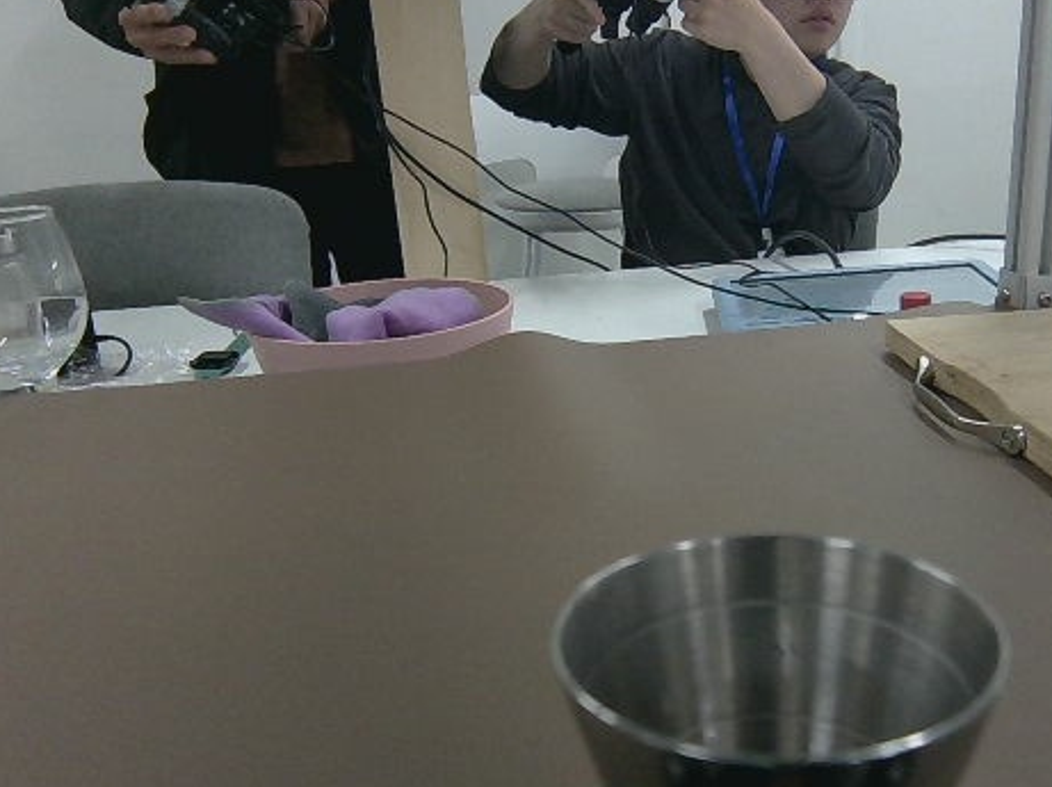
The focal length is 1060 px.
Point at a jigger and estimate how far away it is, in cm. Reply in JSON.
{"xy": [783, 694], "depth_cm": 17.2}
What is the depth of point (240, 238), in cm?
126.7
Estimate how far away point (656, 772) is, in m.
0.131
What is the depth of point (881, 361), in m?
0.613
